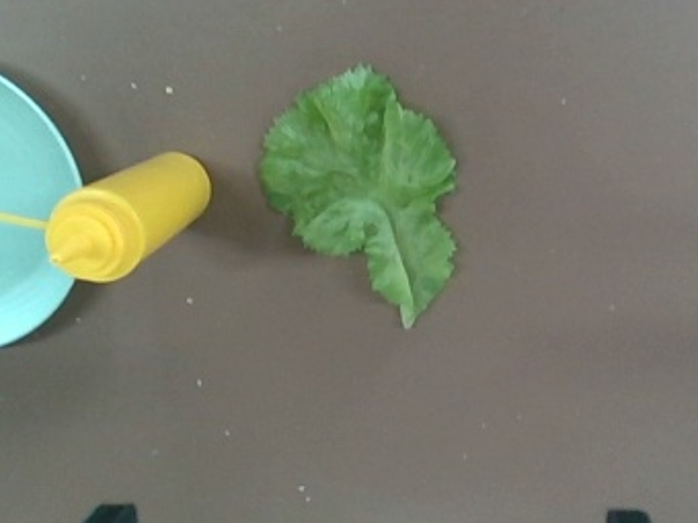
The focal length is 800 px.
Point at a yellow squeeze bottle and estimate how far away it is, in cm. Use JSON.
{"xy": [113, 220], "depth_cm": 38.1}
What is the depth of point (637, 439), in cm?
56.9
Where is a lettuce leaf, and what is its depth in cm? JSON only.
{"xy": [356, 165], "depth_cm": 51.3}
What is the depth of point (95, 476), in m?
0.576
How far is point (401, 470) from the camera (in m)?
0.575
